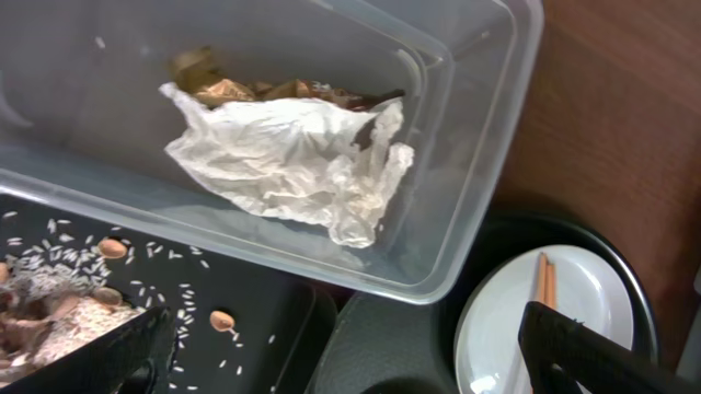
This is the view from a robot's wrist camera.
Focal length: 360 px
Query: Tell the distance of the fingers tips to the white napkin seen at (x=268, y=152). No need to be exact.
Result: The gap is 17 centimeters.
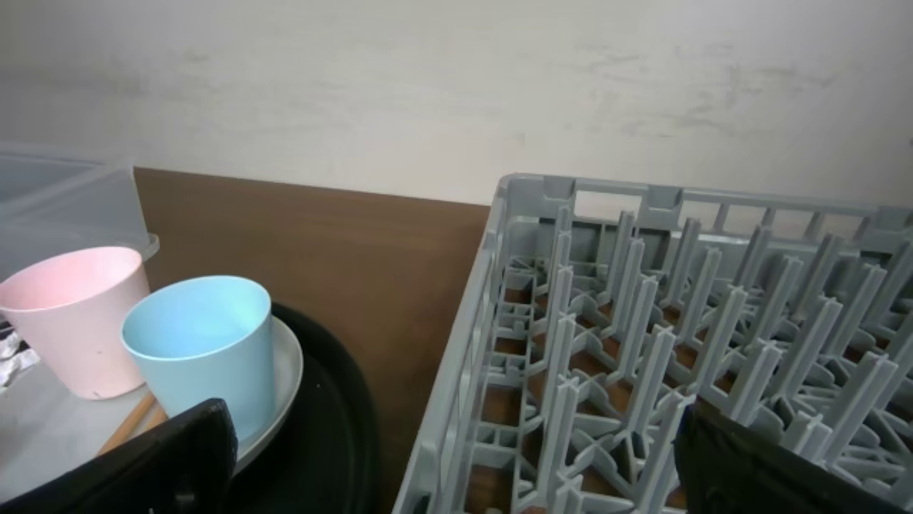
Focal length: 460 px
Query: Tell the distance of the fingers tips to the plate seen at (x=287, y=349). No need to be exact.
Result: The gap is 27 centimeters.
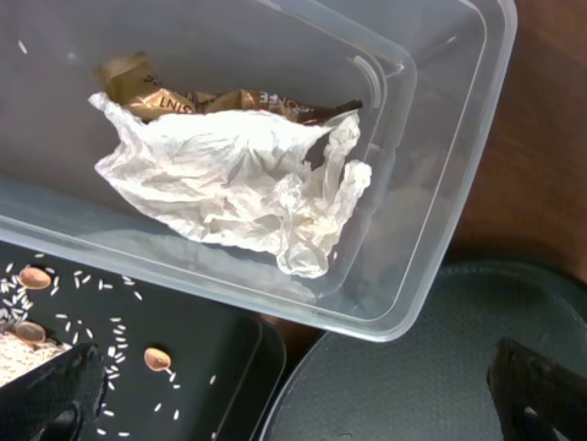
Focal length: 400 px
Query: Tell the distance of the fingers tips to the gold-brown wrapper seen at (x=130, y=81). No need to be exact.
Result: The gap is 19 centimeters.
